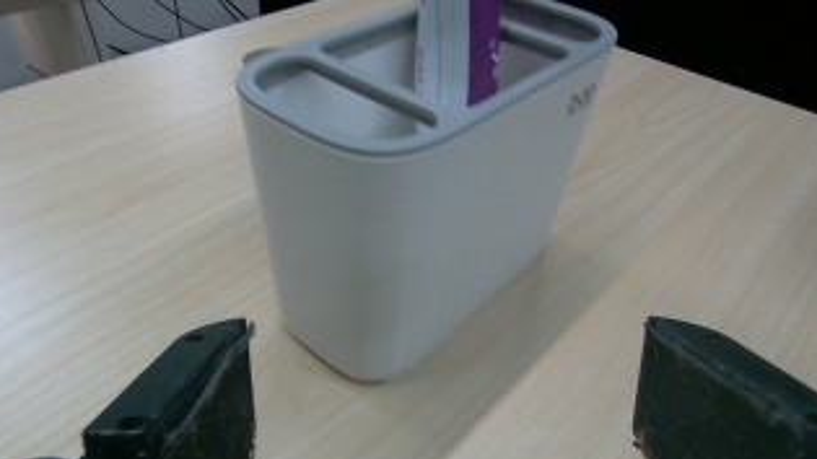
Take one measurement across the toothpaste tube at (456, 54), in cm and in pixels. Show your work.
Actual span ≈ 3.3 cm
Edge pixels: (416, 54), (496, 54)
Span in the image = 496 − 416 = 80 px
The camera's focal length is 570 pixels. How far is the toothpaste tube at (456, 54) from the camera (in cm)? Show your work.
Depth = focal length × actual span / span in the image = 570 × 3.3 / 80 = 23.5 cm
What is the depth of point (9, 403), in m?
0.220
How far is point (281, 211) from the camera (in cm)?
19.3
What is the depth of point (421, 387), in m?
0.236
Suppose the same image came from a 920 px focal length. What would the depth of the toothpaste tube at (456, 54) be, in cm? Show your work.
Depth = focal length × actual span / span in the image = 920 × 3.3 / 80 = 38.0 cm
